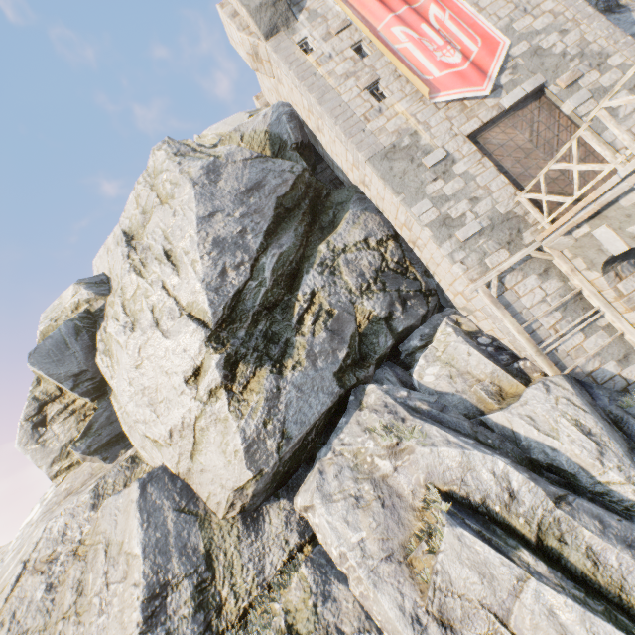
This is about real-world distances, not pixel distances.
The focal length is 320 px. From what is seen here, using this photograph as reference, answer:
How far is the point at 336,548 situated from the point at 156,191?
45.9ft

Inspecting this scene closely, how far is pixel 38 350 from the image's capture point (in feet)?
43.1

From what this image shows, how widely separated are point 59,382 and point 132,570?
8695mm

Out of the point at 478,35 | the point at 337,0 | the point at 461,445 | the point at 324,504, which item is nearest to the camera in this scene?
the point at 461,445

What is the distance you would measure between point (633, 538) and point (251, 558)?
8.11 meters

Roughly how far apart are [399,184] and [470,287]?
4.02 metres

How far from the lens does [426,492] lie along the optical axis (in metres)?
7.22

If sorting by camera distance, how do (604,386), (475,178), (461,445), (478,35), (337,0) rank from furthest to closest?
(337,0) → (478,35) → (475,178) → (604,386) → (461,445)

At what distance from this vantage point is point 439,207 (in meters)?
9.94

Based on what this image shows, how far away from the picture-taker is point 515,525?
20.5ft

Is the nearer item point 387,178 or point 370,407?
point 370,407

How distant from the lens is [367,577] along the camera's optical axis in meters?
6.63

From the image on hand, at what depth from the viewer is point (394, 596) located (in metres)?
6.33

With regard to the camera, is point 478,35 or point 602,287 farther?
point 478,35

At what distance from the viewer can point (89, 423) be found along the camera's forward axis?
13.5 m

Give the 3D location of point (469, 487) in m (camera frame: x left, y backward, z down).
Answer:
(-3.26, -6.79, 3.64)

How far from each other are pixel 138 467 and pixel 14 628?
15.4 ft

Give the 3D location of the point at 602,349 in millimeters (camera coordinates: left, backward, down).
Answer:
(-7735, -8609, 874)

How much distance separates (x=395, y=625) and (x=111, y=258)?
16066mm

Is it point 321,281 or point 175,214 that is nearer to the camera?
point 321,281

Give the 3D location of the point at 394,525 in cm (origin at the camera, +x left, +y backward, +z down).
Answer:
(-173, -715, 468)

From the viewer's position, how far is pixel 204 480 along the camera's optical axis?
9617 mm

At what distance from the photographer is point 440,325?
10914 millimetres
